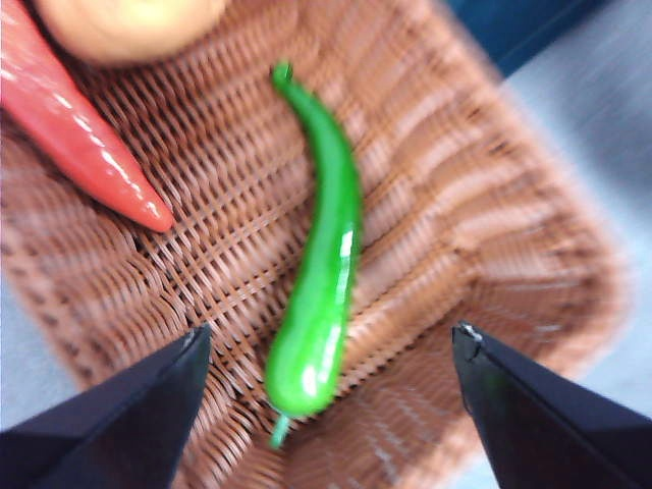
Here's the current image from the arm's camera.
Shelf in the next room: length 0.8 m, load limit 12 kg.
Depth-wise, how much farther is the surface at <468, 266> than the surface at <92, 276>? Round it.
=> roughly 5 centimeters
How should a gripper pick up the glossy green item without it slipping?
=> Grip gently across its middle.
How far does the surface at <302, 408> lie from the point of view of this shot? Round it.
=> roughly 19 centimeters
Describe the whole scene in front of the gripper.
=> A brown woven basket sits on a pale surface, with two dark gripper fingers reaching in from the bottom of the view. Inside it are a shiny green pepper-shaped item, a glossy red one and part of a rounded, pale tan object. Something dark blue is partly visible beyond the basket's edge.
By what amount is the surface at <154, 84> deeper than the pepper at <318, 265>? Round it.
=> roughly 3 centimeters
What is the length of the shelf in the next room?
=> 0.8 m
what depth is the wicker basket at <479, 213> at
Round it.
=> roughly 22 centimeters
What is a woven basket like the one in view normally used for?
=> It is used for holding or carrying items such as food.
